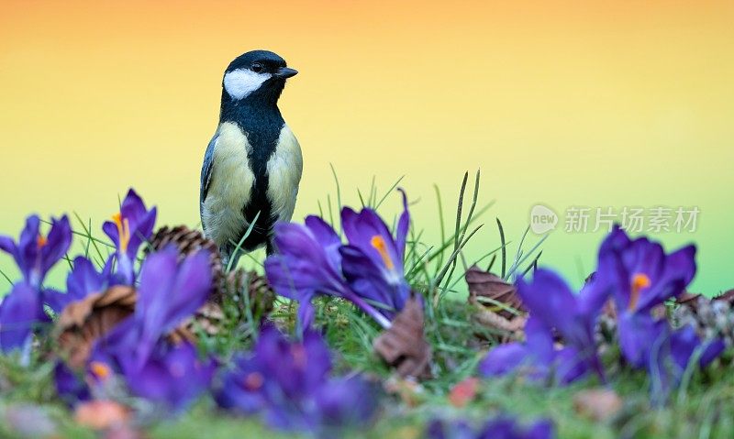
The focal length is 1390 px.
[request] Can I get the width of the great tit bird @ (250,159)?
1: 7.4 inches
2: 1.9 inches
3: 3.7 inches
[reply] 2: 1.9 inches
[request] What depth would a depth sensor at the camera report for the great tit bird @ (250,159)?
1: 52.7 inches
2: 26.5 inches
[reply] 2: 26.5 inches
